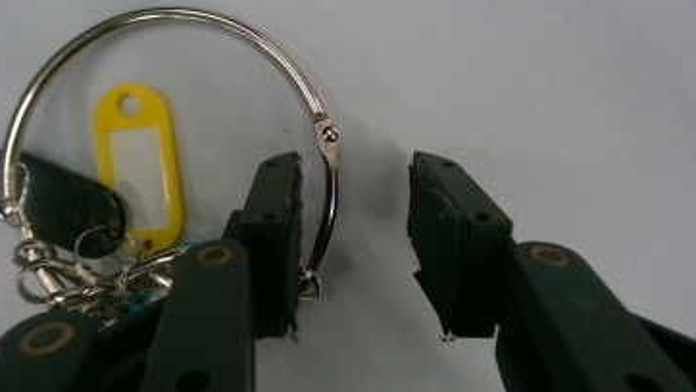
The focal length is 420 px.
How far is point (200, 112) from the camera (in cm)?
12.0
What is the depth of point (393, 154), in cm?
12.0
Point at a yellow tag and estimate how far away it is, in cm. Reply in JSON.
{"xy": [129, 118], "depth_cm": 11.9}
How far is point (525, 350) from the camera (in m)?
0.063
